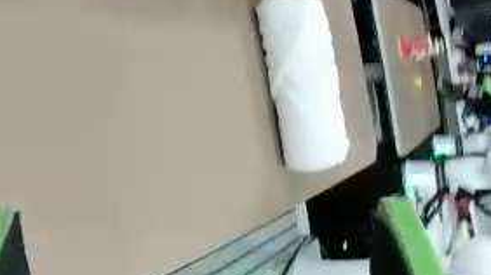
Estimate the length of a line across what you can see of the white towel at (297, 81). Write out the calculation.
Physical size ≈ 8.6 cm
Opposite edges: (268, 87), (338, 74)
Size in pixels = √((338 - 268)² + (87 - 74)²) = 71 px
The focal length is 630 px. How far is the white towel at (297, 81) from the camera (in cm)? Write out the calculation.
Depth = focal length × physical size / size in pixels = 630 × 8.6 / 71 = 76.3 cm
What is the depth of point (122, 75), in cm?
50.1
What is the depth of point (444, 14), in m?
4.202
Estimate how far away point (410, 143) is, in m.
2.084
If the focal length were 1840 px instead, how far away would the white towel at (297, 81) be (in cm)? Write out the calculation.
Depth = focal length × physical size / size in pixels = 1840 × 8.6 / 71 = 222.9 cm
